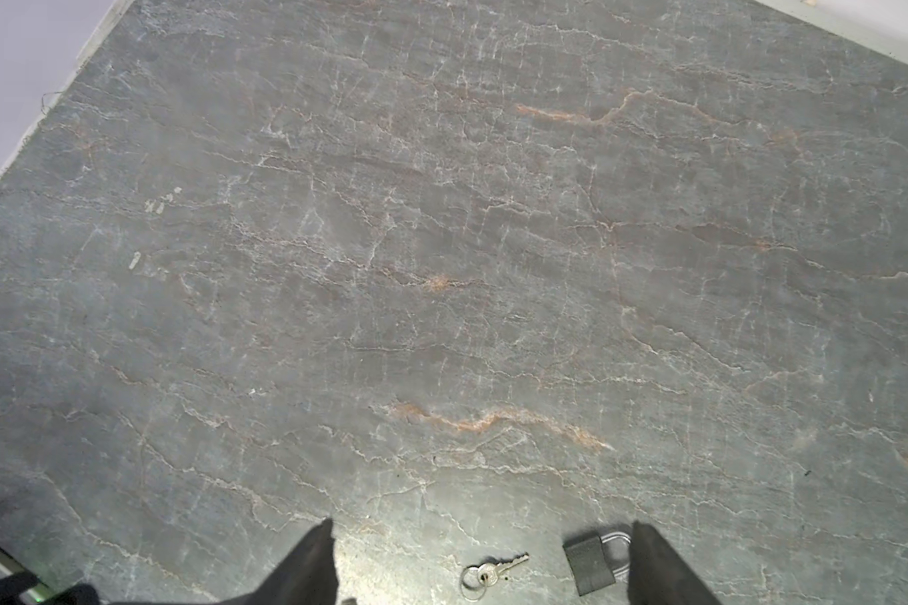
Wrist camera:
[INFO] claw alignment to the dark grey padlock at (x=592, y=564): 8 cm right / 22 cm down
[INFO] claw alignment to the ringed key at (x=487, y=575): 1 cm right / 23 cm down
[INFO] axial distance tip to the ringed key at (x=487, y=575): 15 cm
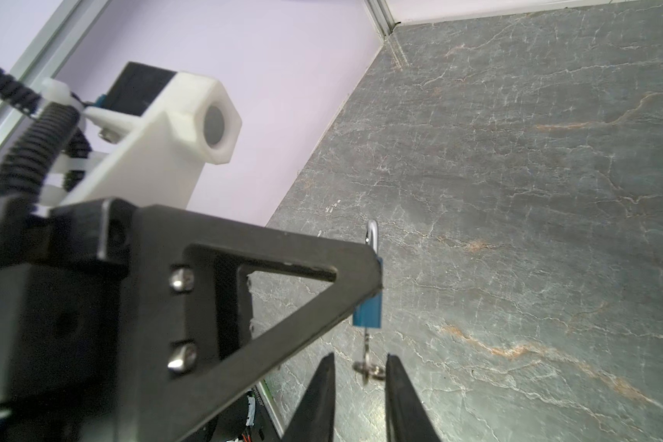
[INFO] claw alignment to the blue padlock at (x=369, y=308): 0 cm right / 2 cm up
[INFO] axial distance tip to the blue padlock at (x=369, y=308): 1 cm
